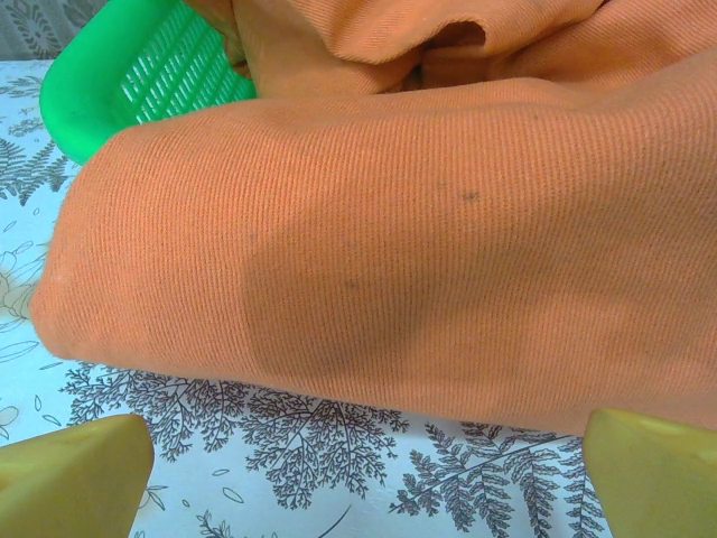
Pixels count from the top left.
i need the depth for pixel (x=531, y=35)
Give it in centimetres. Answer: 17.5 centimetres
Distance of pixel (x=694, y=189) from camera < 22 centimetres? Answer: Yes
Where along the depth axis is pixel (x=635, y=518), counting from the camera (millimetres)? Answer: 78 millimetres
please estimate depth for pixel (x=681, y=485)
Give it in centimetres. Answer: 6.7 centimetres
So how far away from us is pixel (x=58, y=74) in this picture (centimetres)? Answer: 15.2 centimetres
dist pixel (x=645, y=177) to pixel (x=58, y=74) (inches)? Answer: 7.2 inches
